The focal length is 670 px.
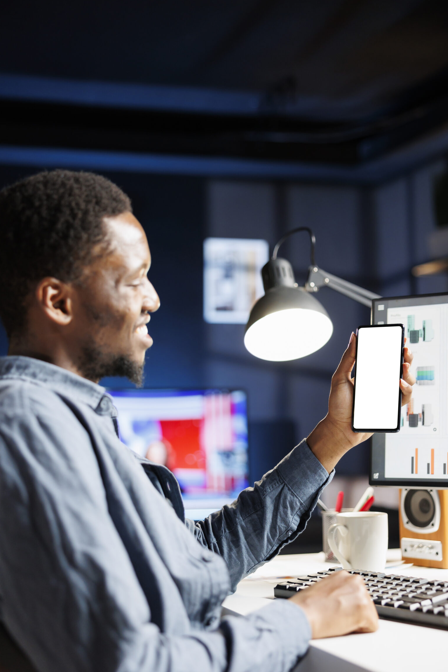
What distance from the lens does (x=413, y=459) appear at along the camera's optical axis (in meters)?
1.25

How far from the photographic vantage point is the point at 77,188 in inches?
36.4

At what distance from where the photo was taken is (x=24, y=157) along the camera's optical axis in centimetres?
374

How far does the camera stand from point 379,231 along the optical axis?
4441 millimetres

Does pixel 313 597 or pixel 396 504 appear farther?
pixel 396 504

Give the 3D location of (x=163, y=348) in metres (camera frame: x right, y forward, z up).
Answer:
(-0.36, 3.98, -0.08)

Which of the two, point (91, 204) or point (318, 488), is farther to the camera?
point (318, 488)

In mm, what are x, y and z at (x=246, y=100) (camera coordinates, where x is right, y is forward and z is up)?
(127, 3743, 1307)

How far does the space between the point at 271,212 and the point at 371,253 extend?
2.39 ft

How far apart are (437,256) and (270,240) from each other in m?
1.19

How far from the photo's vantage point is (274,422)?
413 cm

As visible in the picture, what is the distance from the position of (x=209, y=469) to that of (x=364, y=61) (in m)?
2.22

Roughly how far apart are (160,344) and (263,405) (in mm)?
739

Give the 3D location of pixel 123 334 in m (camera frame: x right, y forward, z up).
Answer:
(-0.14, 0.93, 0.00)

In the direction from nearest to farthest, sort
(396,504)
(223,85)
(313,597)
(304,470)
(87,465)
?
(87,465) → (313,597) → (304,470) → (396,504) → (223,85)

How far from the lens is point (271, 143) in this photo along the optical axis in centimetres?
391

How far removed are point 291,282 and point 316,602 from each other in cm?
78

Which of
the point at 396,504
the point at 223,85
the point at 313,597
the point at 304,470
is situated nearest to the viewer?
the point at 313,597

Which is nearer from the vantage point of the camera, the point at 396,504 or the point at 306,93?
the point at 396,504

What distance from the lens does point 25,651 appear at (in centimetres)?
66

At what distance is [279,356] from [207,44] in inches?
85.1

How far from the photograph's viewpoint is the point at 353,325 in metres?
4.41

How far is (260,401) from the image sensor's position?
4.12m
